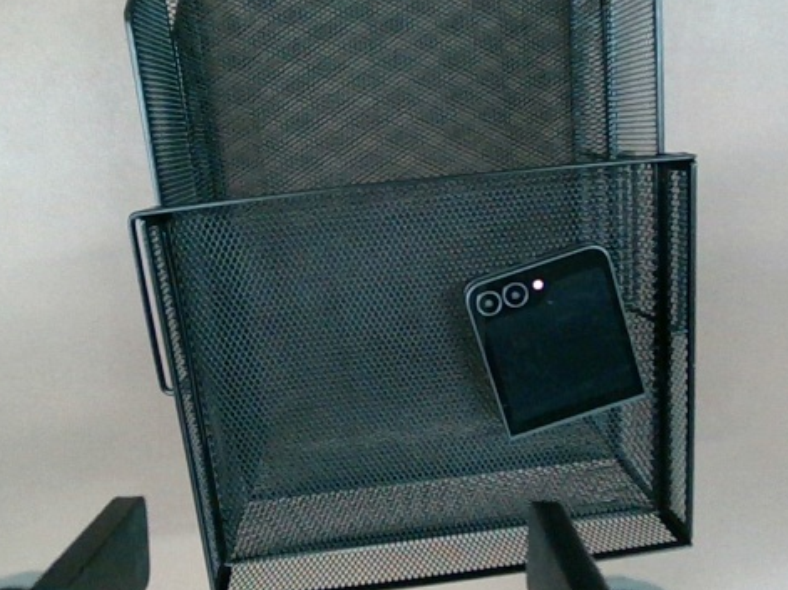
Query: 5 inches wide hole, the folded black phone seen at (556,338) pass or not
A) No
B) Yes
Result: B
